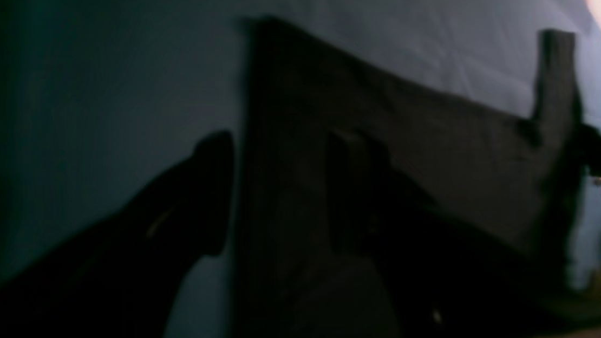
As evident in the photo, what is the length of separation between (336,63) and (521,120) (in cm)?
32.8

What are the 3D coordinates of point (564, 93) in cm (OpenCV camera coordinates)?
(43.5, -12.4, 49.8)

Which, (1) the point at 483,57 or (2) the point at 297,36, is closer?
(2) the point at 297,36

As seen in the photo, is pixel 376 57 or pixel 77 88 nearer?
pixel 77 88

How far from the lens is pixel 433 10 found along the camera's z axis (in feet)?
0.922

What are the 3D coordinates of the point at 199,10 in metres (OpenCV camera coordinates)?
(-0.055, -0.086, 0.158)

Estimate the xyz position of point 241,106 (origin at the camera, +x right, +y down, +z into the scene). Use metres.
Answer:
(-0.035, -0.036, 0.173)

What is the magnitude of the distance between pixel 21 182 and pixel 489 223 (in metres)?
0.426

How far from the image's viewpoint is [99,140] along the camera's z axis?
0.435 feet

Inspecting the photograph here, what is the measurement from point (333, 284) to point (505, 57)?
0.351m

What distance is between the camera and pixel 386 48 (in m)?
0.245

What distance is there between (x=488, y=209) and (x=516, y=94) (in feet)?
0.522

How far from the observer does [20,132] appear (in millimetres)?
117

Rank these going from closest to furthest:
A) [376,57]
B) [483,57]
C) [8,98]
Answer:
1. [8,98]
2. [376,57]
3. [483,57]

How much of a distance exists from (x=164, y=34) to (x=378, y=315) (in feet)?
0.836

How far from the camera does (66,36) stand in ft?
0.412

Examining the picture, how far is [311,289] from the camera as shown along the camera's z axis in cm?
20.6

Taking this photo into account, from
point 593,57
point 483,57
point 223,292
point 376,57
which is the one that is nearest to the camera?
point 223,292

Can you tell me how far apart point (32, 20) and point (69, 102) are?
3.5 cm

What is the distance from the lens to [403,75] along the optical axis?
25.8cm

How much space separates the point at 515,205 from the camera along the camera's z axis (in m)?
0.401

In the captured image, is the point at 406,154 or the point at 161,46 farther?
the point at 406,154

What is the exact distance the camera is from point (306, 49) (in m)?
0.199
